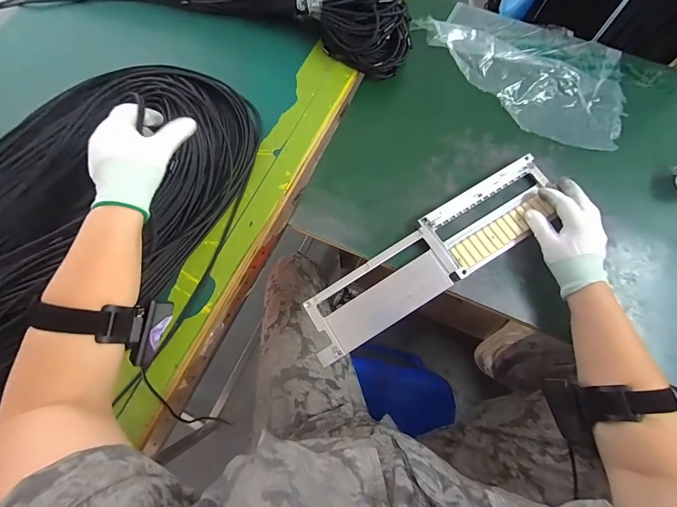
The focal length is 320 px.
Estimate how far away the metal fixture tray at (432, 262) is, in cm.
44.6
